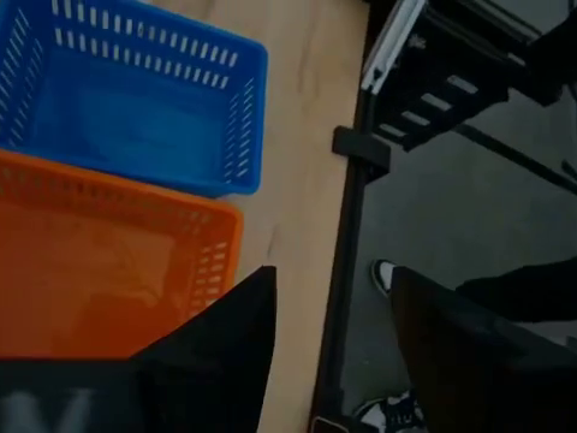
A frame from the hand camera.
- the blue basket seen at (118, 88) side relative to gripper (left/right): left
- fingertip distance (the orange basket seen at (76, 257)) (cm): 20
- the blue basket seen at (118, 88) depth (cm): 28
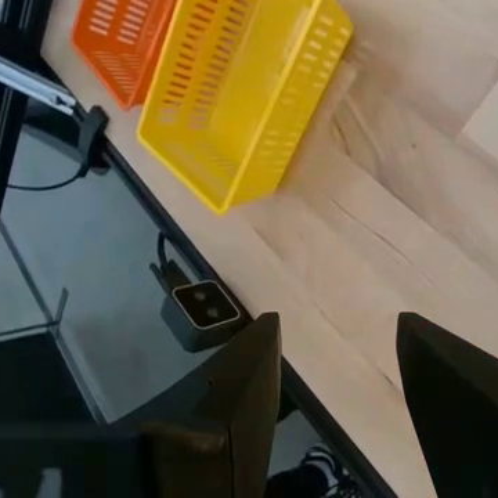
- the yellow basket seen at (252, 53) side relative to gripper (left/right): left
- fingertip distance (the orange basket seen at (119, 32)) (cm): 40
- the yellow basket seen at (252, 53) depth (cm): 34
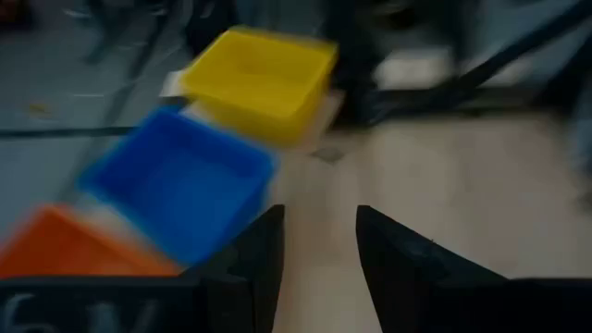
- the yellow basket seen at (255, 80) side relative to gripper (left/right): left
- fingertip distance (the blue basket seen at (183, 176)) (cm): 26
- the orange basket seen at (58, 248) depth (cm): 30
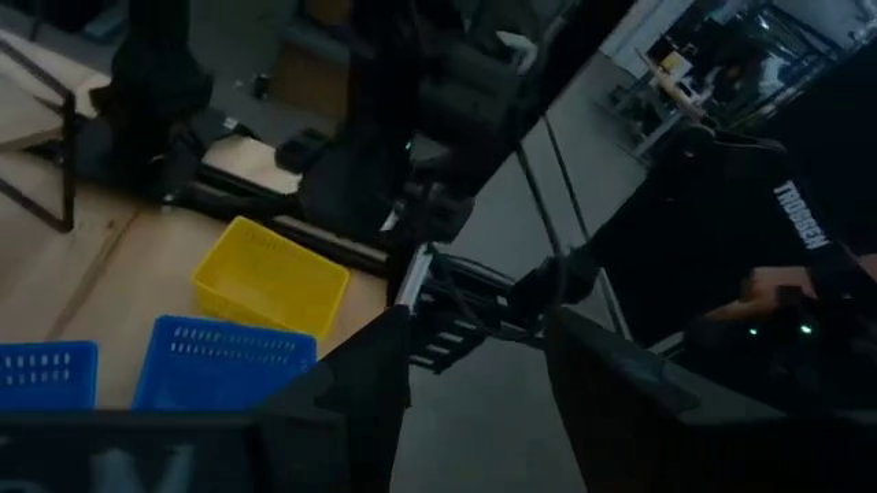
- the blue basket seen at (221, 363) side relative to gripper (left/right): left
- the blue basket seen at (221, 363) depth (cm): 47
